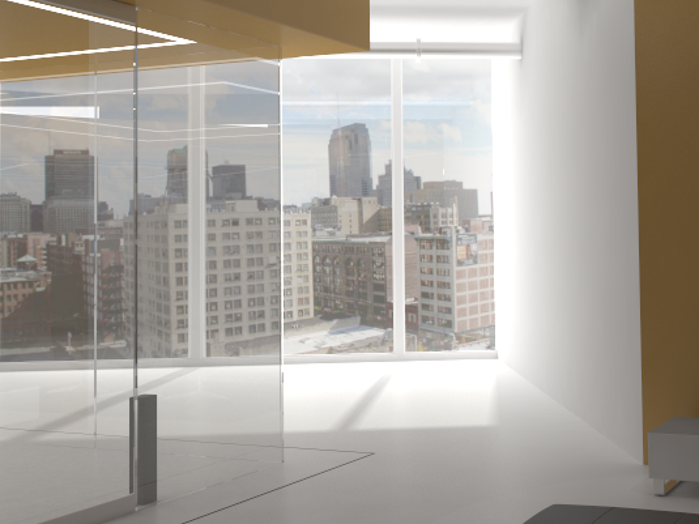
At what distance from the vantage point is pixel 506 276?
1575 centimetres

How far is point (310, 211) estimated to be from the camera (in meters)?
16.7

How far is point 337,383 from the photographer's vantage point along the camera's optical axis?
14299 millimetres

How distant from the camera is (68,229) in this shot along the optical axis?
723 cm

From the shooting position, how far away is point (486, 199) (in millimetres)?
16748

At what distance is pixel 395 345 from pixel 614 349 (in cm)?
738

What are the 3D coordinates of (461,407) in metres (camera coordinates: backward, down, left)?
(-12.02, 1.49, -1.16)

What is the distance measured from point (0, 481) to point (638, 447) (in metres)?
4.63

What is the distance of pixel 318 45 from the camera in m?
9.21

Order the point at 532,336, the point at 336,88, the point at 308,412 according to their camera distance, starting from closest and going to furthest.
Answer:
the point at 308,412 → the point at 532,336 → the point at 336,88

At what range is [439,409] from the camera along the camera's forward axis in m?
11.9

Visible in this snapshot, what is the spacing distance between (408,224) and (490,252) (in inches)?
50.0

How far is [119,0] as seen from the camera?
7.55 metres

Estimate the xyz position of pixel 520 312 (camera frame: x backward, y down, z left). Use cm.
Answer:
(-1455, 64, -216)

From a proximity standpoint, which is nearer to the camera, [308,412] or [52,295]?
[52,295]

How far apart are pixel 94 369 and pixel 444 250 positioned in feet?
32.1

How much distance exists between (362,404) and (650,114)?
5.09 metres

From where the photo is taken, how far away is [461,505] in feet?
25.0

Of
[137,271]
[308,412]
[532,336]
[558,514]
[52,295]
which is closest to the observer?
[558,514]

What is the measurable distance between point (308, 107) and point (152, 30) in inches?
350

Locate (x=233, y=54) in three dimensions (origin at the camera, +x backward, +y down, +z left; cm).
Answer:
(-867, -155, 86)

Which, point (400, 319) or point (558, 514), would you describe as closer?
point (558, 514)
